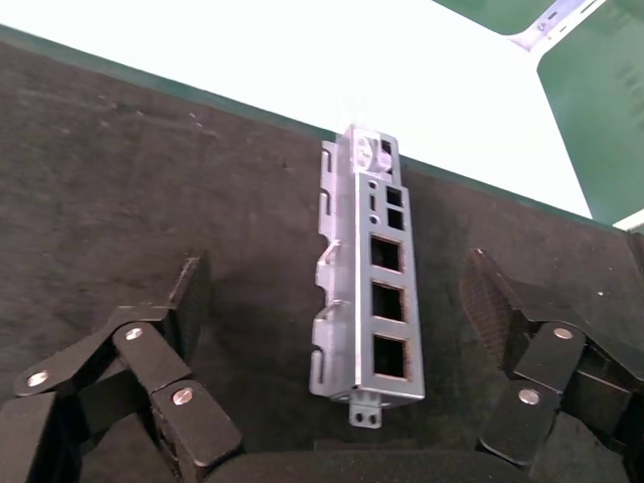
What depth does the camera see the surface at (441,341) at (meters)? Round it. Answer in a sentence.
The estimated depth of the surface at (441,341) from the camera is 0.20 m.

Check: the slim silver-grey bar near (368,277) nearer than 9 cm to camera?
No.

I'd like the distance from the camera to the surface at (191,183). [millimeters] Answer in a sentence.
Along the camera's viewing axis, the surface at (191,183) is 178 mm out.

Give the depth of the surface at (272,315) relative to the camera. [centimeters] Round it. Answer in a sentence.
The camera is separated from the surface at (272,315) by 17 cm.

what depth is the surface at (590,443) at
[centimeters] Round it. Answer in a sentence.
Looking through the camera, the surface at (590,443) is about 21 cm away.

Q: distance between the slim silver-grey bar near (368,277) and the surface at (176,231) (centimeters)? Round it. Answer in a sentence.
The estimated distance from the surface at (176,231) to the slim silver-grey bar near (368,277) is 8 cm.

